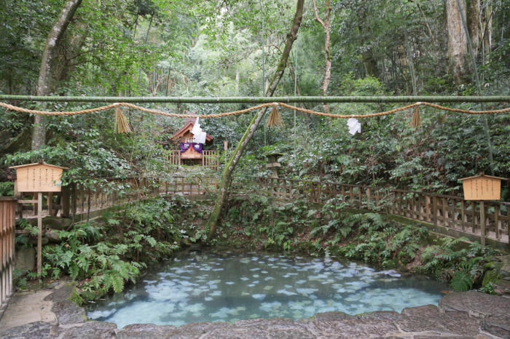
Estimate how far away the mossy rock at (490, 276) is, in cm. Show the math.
Endpoints: (481, 281), (501, 275)
Physical span: about 27.8 cm
Span in pixels = sqrt((501 - 481)^2 + (281 - 275)^2) = 21 px
Focal length: about 310 px
Depth = focal length * physical span / span in pixels = 310 * 27.8 / 21 = 410.4 cm
